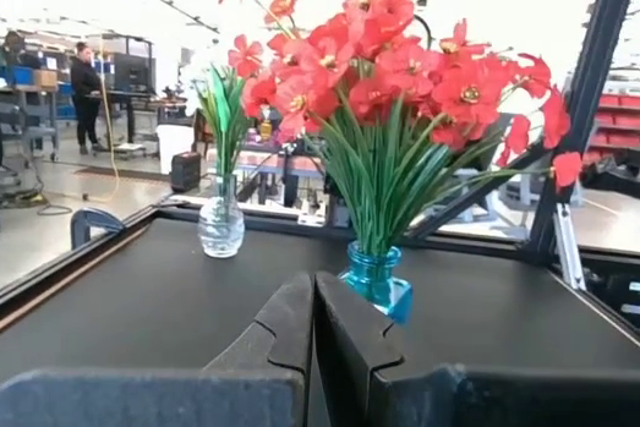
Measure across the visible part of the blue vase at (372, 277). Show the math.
Real span ~ 6.5 cm
Opposite edges: (346, 269), (412, 290)
Span in pixels = sqrt((412 - 346)**2 + (290 - 269)**2) = 69 px
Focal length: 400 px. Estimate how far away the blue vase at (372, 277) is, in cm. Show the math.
Depth = focal length * real span / span in pixels = 400 * 6.5 / 69 = 37.7 cm
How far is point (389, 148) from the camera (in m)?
0.288
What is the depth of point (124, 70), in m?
4.738
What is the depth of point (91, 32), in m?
4.501
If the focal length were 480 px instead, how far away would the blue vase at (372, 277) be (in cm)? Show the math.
Depth = focal length * real span / span in pixels = 480 * 6.5 / 69 = 45.2 cm
